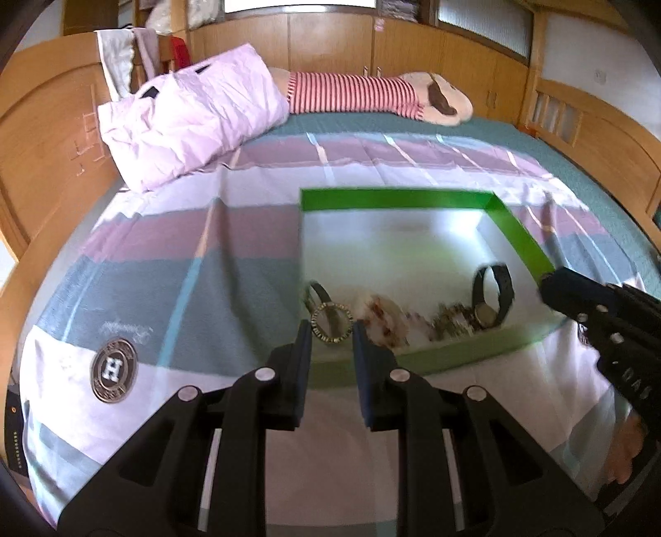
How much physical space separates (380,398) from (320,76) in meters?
1.055

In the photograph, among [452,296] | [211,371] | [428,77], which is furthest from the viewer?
[428,77]

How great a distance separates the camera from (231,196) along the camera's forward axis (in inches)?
16.05

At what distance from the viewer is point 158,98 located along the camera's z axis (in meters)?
0.410

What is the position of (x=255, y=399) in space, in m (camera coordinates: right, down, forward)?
(-0.023, 0.041, 0.066)

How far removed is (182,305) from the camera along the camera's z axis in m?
0.252

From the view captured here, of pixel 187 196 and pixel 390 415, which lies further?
pixel 187 196

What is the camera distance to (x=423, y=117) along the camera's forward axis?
804 millimetres

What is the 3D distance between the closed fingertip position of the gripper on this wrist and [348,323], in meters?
0.011

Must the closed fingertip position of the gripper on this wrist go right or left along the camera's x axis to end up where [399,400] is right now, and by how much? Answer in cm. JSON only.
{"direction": "right", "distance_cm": 2.2}

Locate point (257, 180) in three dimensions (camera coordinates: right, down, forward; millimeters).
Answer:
(-137, -154, 446)

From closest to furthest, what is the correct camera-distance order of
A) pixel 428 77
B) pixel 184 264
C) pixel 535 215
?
pixel 184 264
pixel 535 215
pixel 428 77

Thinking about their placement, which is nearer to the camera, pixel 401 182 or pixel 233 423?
pixel 233 423

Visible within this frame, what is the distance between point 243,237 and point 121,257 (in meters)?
0.215

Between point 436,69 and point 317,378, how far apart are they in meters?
1.407

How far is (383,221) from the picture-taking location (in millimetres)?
324

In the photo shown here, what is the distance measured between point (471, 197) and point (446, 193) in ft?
0.146

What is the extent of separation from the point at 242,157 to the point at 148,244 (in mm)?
310

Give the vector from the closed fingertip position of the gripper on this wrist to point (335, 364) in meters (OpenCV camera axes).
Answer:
(0.004, 0.033, 0.029)

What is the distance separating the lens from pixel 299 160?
50.7cm

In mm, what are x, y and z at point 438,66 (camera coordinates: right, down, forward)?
(544, -988, 906)

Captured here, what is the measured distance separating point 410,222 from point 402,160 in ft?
0.887

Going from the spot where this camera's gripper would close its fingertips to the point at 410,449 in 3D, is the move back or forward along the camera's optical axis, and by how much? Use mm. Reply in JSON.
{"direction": "back", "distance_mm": 83}

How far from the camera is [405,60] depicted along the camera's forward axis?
890mm

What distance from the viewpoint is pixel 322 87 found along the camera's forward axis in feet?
2.552

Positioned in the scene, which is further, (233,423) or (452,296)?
(452,296)

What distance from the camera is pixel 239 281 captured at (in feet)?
0.918
